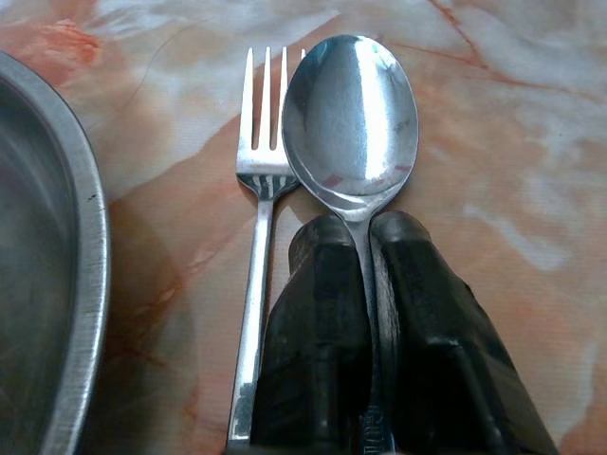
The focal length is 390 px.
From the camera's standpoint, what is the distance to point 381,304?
0.277 ft

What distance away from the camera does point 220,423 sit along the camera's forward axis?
3.51 inches

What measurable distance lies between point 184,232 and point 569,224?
4.65 inches

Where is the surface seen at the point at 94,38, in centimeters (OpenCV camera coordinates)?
(-9.0, -8.1, 16.0)

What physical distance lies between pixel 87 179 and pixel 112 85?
85 millimetres

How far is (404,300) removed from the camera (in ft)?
0.214

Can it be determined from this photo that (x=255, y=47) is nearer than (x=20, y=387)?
No

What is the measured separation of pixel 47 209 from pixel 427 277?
0.104 m

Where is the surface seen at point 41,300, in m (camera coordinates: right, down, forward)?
(-0.071, 0.020, 0.102)

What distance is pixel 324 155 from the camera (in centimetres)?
11.7

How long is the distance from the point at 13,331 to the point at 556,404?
139 mm

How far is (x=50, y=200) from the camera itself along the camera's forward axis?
10.6cm

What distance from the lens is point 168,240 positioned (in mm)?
113

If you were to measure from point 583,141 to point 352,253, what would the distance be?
4.21 inches

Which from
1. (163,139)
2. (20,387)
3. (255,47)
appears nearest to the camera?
(20,387)

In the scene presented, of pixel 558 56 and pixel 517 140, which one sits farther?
pixel 558 56

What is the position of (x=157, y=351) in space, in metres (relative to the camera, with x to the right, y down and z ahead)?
(-0.038, 0.032, 0.097)

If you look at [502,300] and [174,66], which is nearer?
[502,300]

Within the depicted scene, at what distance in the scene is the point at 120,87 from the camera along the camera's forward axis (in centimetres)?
14.5

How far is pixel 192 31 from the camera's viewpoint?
0.163m

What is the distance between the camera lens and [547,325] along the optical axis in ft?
0.332

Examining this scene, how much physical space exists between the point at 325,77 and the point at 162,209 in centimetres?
6.5

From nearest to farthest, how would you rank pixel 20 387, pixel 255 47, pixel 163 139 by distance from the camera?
pixel 20 387 → pixel 163 139 → pixel 255 47
